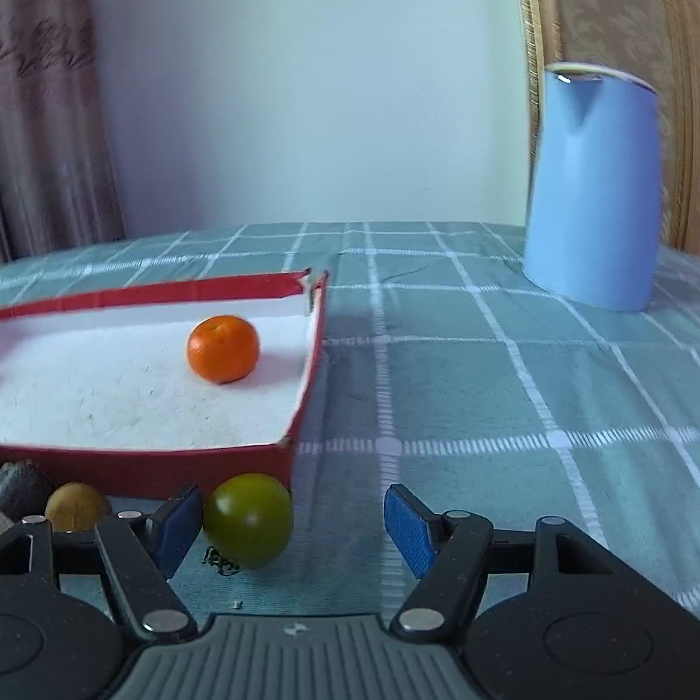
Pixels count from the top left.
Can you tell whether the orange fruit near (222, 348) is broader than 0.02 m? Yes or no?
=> yes
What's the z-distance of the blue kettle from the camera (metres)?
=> 0.298 m
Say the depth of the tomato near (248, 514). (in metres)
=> 0.122 m
